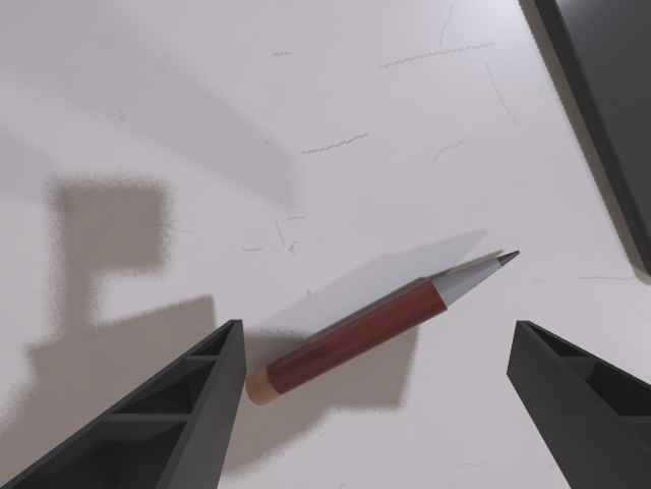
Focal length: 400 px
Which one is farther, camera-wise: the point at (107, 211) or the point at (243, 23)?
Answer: point at (107, 211)
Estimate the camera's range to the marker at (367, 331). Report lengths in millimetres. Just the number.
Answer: 146
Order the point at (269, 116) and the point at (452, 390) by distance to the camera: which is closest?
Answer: point at (269, 116)
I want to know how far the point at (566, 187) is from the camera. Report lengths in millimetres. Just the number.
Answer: 141
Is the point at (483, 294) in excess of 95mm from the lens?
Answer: yep
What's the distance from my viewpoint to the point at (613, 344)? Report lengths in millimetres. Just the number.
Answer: 162
